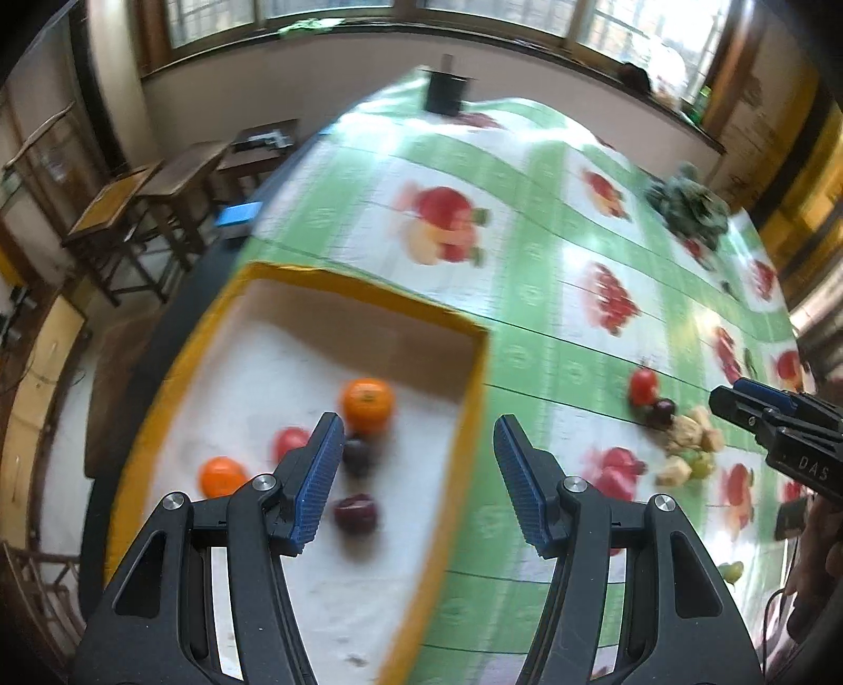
Tell me the width of the orange fruit at x=367, y=400 in the real world.
Approximately 31 millimetres
what depth is the dark cherry at x=355, y=515 at
Approximately 163 millimetres
I'd like the distance from the camera to the red tomato at x=288, y=438.
Approximately 174 millimetres
In the actual world, the dark cherry at x=355, y=515 is how far from the orange fruit at x=367, y=400?
Approximately 68 millimetres
